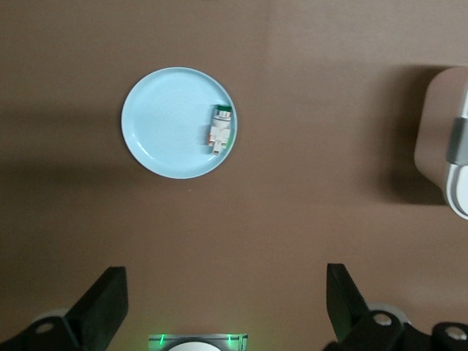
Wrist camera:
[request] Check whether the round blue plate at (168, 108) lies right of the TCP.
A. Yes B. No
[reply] B
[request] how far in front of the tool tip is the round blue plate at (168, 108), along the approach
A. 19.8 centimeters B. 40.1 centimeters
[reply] B
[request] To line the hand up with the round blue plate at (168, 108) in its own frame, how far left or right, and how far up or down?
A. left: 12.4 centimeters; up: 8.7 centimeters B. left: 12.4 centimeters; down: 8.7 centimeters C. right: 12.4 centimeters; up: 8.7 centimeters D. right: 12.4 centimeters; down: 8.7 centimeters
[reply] A
